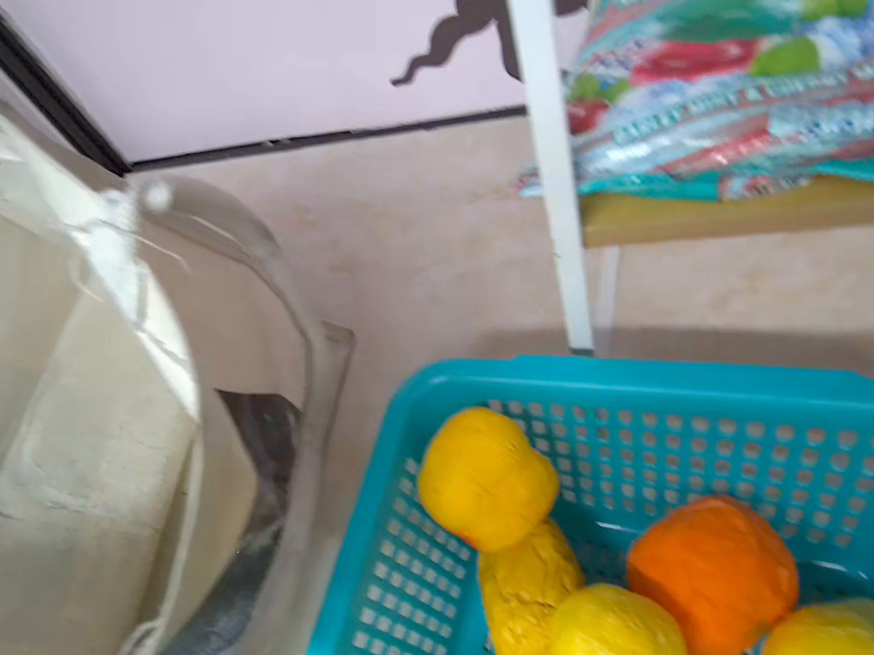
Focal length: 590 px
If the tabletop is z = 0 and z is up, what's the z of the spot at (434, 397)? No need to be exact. 10 cm
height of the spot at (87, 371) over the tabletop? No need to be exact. 12 cm
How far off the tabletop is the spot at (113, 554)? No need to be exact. 4 cm
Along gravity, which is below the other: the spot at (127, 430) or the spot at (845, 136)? the spot at (127, 430)
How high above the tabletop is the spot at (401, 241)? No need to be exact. 0 cm
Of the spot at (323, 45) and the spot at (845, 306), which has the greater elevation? the spot at (323, 45)
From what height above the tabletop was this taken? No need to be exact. 35 cm
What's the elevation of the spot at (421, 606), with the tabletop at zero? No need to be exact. 5 cm
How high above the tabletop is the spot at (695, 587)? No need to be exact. 6 cm
